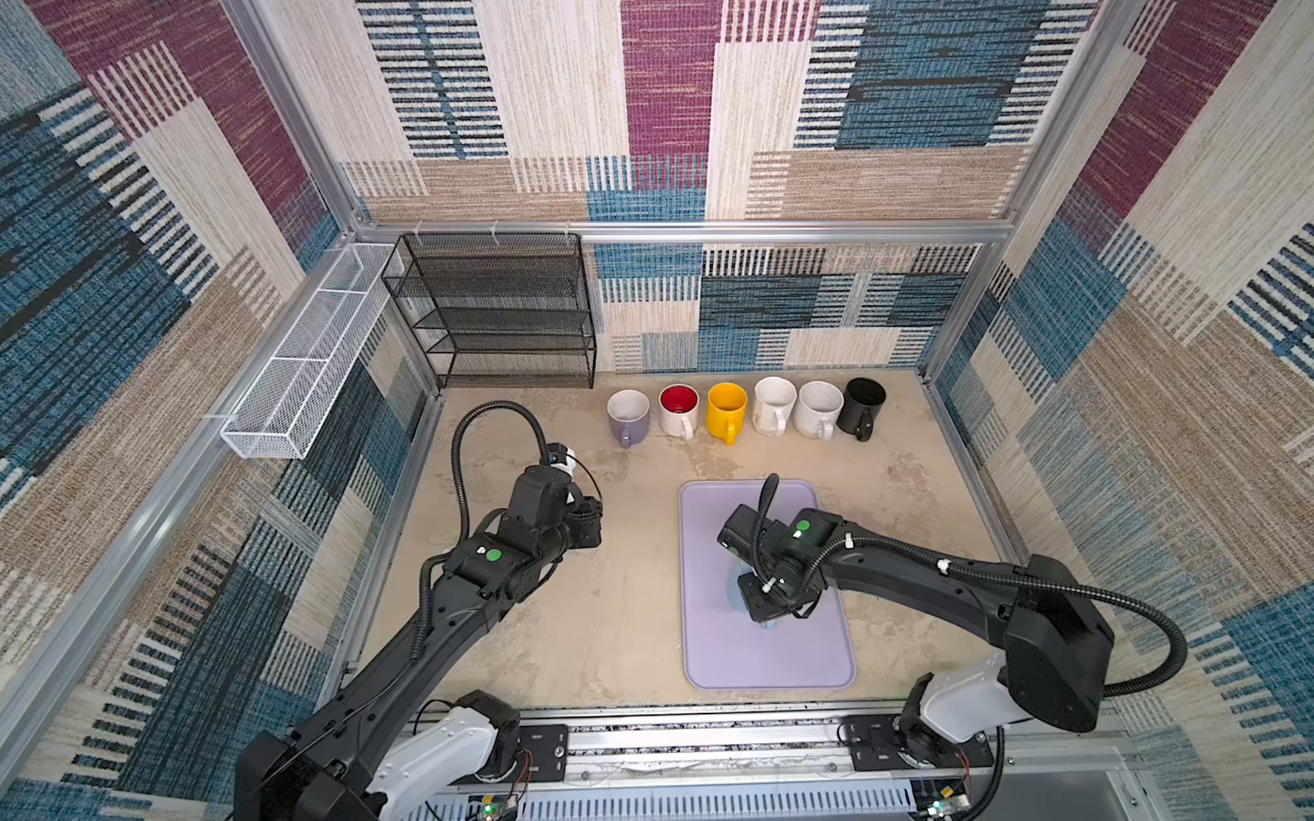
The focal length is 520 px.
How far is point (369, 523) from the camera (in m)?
1.005
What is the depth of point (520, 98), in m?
0.798
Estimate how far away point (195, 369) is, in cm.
63.6
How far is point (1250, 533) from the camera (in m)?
0.588
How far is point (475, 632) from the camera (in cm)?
51.5
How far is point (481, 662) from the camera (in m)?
0.832
